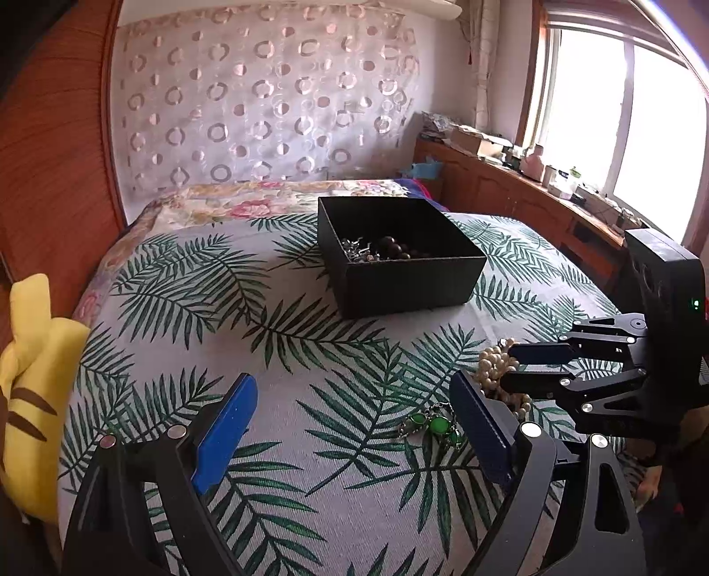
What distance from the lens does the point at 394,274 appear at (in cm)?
20.1

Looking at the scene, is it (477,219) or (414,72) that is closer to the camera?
(477,219)

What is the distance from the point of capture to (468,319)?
23.8 centimetres

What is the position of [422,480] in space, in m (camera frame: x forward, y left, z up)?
(0.131, -0.040, -0.105)

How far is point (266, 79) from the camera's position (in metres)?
1.35

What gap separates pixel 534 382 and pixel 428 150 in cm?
223.6

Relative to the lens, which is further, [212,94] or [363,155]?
[363,155]

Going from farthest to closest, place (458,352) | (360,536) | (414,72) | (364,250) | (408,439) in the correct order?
(414,72) > (364,250) > (458,352) > (408,439) > (360,536)

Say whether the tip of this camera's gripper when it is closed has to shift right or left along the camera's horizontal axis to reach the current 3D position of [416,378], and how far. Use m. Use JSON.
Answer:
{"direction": "right", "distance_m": 0.045}

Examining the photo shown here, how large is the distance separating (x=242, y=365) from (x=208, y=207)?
1123 mm

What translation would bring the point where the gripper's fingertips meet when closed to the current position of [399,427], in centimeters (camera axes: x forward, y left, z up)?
(2.7, -2.9, -4.4)

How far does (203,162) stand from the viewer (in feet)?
5.21

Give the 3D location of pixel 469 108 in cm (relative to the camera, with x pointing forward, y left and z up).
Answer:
(168.4, -94.5, 159.0)

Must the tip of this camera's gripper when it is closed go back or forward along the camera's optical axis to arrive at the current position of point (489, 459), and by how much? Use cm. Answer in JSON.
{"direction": "back", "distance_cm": 6.0}

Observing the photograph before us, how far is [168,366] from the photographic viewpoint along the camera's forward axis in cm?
16.6

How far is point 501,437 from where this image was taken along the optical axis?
0.225 ft

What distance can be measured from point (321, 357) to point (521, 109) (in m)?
2.26

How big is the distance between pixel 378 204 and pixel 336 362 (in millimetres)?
185

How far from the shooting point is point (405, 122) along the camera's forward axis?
1.88m

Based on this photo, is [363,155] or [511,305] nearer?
[511,305]

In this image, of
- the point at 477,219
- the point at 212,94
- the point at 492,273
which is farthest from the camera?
the point at 212,94

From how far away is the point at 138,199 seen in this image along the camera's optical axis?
151.4cm

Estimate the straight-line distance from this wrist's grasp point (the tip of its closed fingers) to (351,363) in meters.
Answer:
0.06

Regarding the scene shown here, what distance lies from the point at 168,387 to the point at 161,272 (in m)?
0.15

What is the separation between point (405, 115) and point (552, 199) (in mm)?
1395

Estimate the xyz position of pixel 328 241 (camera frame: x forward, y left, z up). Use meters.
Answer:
(0.239, 0.023, 0.054)

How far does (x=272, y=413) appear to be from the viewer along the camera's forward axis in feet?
0.51
